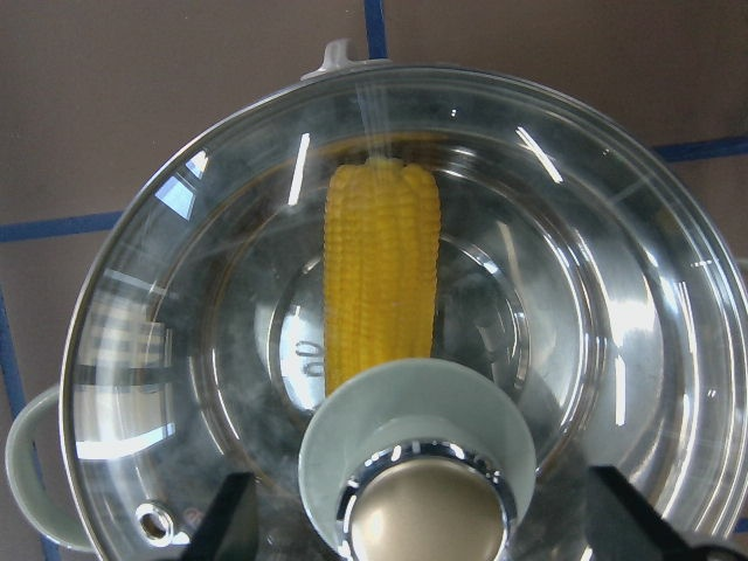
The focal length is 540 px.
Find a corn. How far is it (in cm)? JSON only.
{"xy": [382, 219], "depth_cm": 21.8}
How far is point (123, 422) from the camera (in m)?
0.198
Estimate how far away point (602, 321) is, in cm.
24.7
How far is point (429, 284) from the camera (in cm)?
23.3
